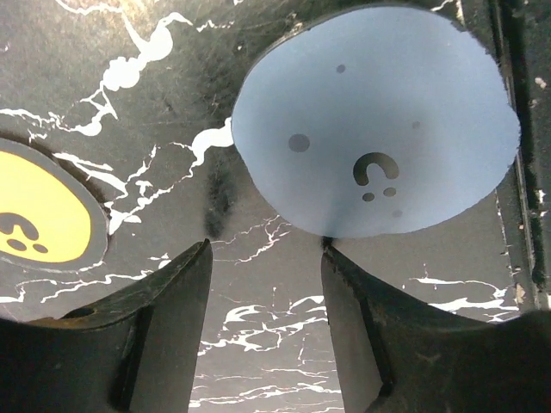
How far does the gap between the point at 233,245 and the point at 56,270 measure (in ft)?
0.347

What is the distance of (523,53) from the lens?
0.090m

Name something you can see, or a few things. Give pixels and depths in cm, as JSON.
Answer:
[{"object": "orange dotted coaster", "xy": [34, 207], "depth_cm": 14.8}, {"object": "grey-blue coaster", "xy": [379, 120], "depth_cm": 9.8}]

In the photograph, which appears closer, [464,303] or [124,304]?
[124,304]

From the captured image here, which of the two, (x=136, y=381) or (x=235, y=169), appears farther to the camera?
(x=235, y=169)

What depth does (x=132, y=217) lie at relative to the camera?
0.482 feet

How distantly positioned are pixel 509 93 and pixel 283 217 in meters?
0.083

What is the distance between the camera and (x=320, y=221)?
132 mm

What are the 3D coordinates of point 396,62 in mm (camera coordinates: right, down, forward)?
(33, -38, 87)

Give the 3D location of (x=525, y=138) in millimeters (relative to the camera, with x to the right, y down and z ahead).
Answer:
(82, -23, 107)

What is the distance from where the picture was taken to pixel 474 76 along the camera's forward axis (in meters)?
0.087

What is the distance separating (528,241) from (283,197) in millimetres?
104

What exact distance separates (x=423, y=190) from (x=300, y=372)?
0.596 ft

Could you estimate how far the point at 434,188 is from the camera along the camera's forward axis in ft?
0.375

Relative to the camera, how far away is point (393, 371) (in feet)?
0.208

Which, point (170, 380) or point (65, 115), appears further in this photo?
point (65, 115)

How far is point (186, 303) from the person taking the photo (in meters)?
0.106

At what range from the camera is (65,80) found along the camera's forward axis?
0.347 ft
